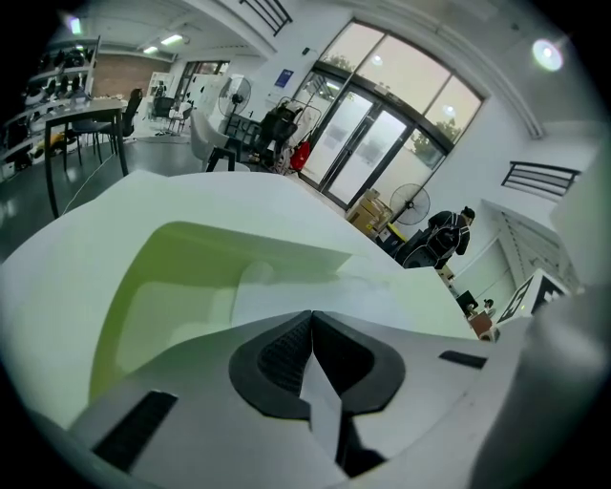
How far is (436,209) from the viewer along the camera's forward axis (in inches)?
96.59

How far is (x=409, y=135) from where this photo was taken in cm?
219.3

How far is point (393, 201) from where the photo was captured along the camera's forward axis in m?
2.528

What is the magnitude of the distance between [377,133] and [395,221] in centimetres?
189.4

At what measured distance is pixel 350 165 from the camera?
2846 millimetres

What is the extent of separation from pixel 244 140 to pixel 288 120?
1.658 meters

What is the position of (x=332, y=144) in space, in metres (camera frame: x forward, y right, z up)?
(2.752, 0.511, 2.141)

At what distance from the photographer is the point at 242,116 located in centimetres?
245.1

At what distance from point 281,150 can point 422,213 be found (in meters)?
2.823

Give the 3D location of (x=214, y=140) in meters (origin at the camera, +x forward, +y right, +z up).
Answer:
(0.845, -0.720, 0.782)

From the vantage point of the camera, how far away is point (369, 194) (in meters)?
2.449

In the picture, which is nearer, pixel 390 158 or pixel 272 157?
pixel 272 157

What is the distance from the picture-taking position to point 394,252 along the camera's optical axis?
255.5cm

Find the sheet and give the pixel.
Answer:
[323,420]

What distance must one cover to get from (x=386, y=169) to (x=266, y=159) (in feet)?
7.923

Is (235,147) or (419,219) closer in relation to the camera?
(235,147)

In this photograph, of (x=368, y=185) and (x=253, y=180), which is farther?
(x=368, y=185)

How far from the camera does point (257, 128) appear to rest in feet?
6.319
